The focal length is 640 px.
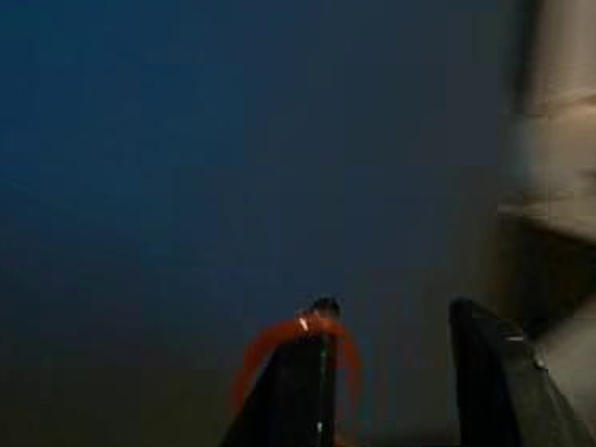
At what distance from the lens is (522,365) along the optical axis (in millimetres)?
84

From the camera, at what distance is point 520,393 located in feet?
0.259

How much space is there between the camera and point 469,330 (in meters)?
0.097

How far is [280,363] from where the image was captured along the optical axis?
8.9 cm

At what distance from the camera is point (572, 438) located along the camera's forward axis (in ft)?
0.239
